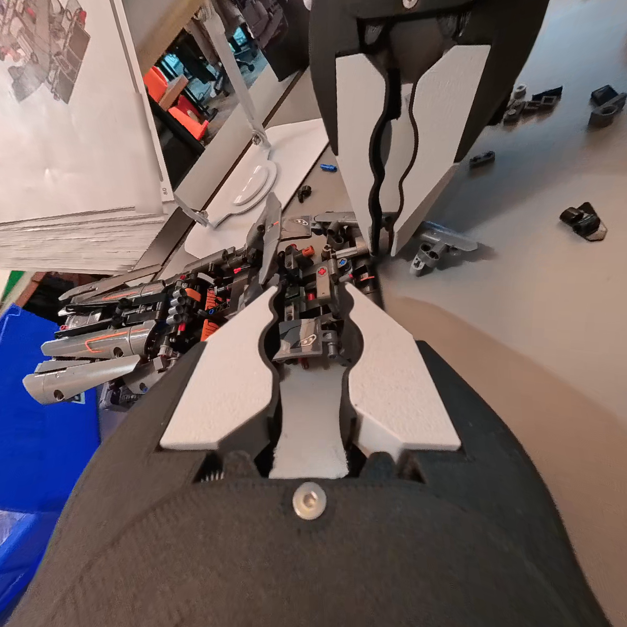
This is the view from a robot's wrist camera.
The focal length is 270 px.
What's the distance from my viewpoint to point (189,411)? Use inches. Format: JSON
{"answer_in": 2.7}
Camera-to-point (135,456) range? Use inches. Format: JSON
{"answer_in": 2.4}
What is the depth value of point (205,436)? Use inches. Format: JSON
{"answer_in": 2.5}
